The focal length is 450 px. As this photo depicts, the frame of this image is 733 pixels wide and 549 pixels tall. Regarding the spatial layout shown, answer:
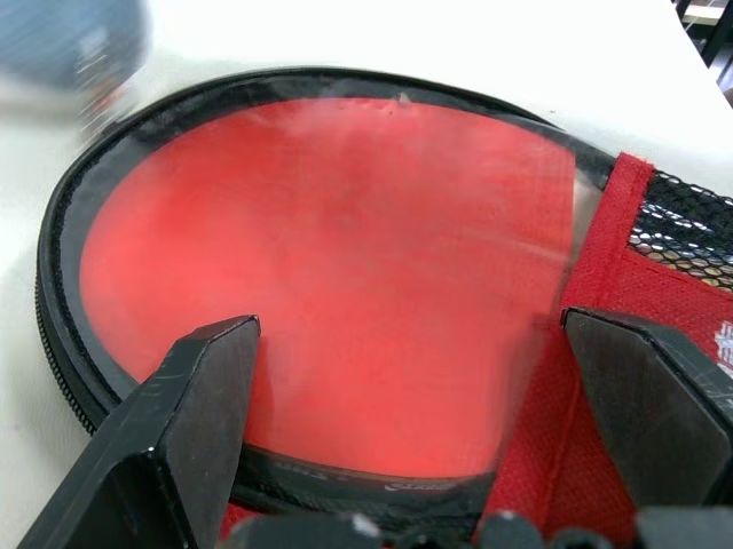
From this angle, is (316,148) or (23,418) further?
(316,148)

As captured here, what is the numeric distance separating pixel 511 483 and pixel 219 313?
72 mm

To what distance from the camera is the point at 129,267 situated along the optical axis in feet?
0.37

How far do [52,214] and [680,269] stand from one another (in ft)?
0.55

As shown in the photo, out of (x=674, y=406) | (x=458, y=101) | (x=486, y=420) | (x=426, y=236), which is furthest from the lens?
(x=458, y=101)

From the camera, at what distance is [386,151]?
158mm

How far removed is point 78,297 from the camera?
0.10m

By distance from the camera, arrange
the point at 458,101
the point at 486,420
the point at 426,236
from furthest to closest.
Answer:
the point at 458,101, the point at 426,236, the point at 486,420

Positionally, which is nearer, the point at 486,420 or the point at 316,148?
the point at 486,420

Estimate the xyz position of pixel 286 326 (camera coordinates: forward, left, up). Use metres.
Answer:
(0.108, 0.019, -0.012)

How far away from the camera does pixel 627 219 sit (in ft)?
0.44

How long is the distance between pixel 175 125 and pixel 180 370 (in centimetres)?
11.5

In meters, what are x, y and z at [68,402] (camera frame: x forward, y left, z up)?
(0.099, 0.066, -0.028)

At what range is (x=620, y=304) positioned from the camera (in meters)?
0.11

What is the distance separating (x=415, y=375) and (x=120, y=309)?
0.225 feet

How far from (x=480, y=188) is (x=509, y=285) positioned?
0.134 ft

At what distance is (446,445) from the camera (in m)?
0.09

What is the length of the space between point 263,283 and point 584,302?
0.08m

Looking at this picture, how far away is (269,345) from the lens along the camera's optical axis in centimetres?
10.4

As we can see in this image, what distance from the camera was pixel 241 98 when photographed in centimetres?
17.1

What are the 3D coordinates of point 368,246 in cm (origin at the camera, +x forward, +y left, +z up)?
(12.7, 0.0, 0.8)

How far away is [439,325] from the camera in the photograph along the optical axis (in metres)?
0.11

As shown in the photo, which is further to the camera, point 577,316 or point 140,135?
point 140,135
